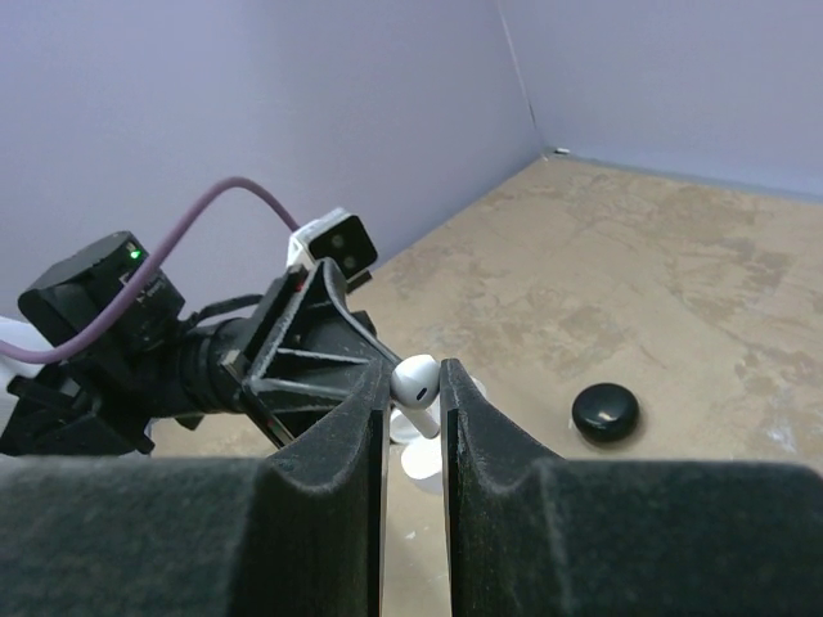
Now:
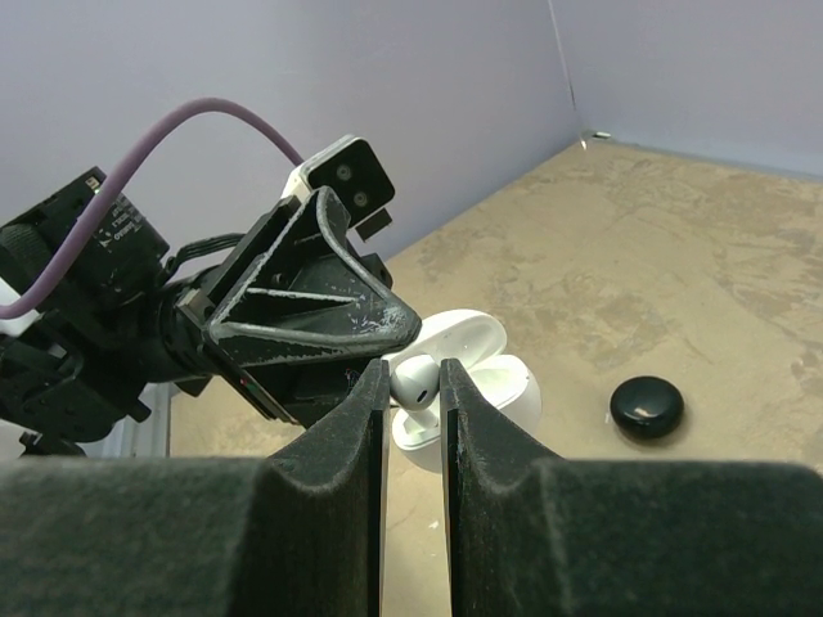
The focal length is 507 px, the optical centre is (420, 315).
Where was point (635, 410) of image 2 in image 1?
[598, 415]
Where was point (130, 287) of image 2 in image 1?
moved
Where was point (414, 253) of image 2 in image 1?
[386, 272]
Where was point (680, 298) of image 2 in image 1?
[636, 307]
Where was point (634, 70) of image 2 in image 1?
[587, 90]
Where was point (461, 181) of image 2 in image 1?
[429, 200]
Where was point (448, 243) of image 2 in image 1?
[418, 261]
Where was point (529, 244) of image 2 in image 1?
[495, 260]
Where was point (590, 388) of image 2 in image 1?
[554, 397]
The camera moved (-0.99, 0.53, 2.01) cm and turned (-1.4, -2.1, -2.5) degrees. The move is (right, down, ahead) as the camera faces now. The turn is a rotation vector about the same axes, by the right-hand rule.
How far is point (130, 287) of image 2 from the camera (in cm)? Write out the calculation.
In image 1: it moved, so can't triangulate
Depth by eye ≈ 24.8 cm
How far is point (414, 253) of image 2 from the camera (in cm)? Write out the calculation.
In image 1: (386, 272)
Lens distortion: small
With the camera's turn undone = (386, 272) rotated by (1.4, 2.1, 2.5) degrees = (407, 259)
Shift in x = 407 - 414 = -7 px, too small to triangulate
Depth by eye ≈ 70.7 cm
